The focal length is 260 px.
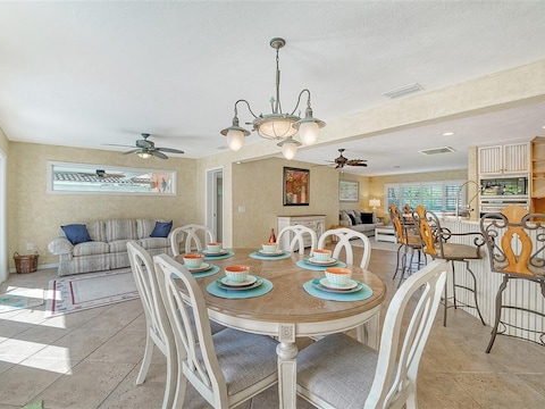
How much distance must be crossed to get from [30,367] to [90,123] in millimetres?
2989

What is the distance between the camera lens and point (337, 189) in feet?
26.6

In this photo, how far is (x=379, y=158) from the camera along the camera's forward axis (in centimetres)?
668

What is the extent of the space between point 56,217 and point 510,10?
6622 mm

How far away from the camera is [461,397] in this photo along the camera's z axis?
65.0 inches

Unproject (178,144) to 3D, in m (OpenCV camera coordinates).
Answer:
(-1.79, -1.14, 5.03)

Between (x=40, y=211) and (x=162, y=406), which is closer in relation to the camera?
(x=162, y=406)

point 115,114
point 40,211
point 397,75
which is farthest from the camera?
point 40,211

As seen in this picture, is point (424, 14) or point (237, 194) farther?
point (237, 194)

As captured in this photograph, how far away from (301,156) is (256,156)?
1802 mm

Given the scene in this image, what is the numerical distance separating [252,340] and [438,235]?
7.04 ft

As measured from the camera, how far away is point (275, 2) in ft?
4.78

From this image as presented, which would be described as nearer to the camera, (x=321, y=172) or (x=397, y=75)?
(x=397, y=75)

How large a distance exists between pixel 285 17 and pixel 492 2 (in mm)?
1149

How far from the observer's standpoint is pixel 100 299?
3314mm

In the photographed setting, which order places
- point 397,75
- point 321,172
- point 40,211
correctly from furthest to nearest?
point 321,172
point 40,211
point 397,75

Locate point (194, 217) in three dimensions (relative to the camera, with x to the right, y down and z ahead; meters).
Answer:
(-1.96, 0.33, 6.64)

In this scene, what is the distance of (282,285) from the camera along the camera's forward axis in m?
1.51

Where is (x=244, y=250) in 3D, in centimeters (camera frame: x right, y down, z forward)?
(-27, 45, 259)

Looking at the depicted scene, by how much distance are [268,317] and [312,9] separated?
5.44 ft

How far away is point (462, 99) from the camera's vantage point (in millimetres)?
2377

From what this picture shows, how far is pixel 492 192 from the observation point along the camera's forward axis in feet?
16.2

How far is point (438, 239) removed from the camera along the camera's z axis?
2.65 m
